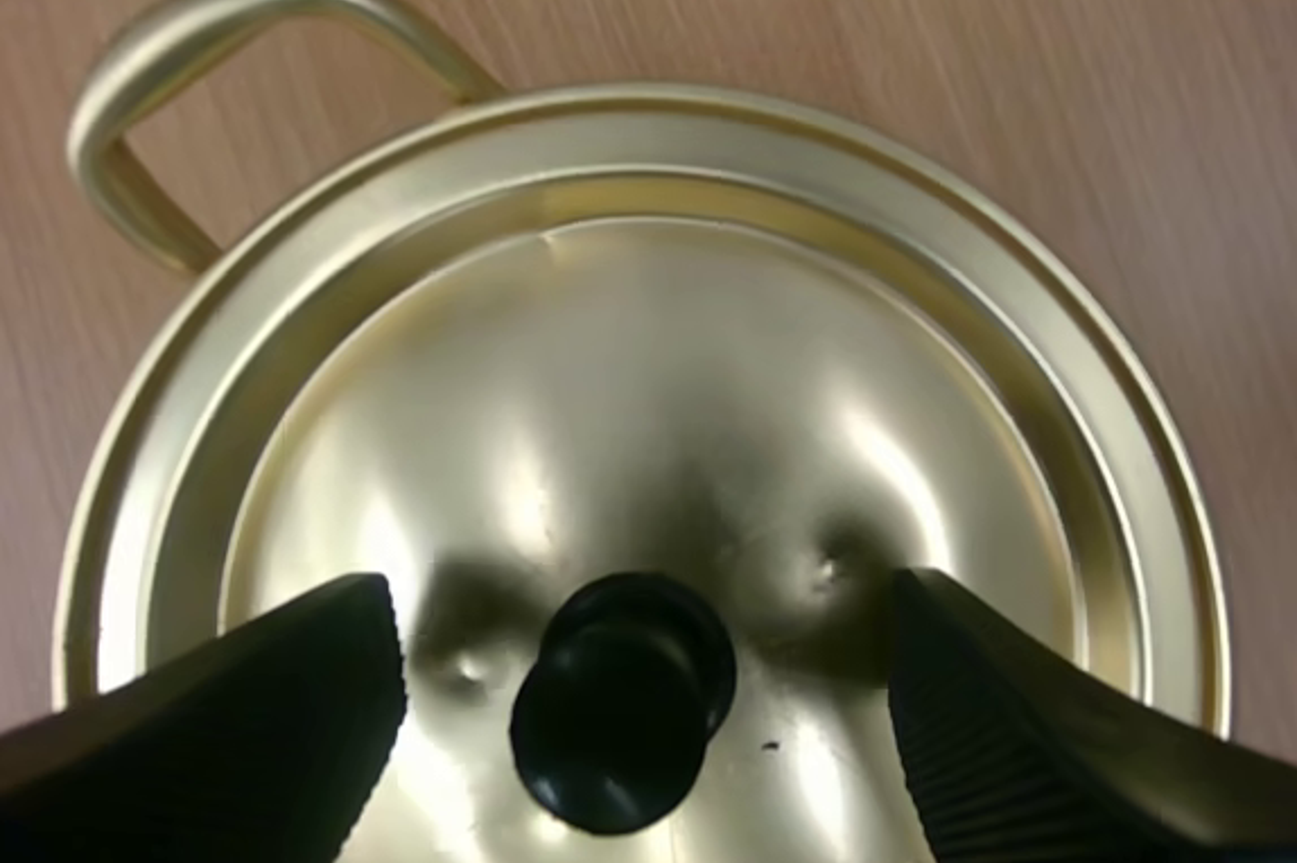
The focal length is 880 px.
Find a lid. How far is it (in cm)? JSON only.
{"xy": [701, 337], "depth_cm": 14.1}
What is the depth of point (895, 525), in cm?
14.0
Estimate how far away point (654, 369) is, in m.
0.141
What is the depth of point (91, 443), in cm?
20.7
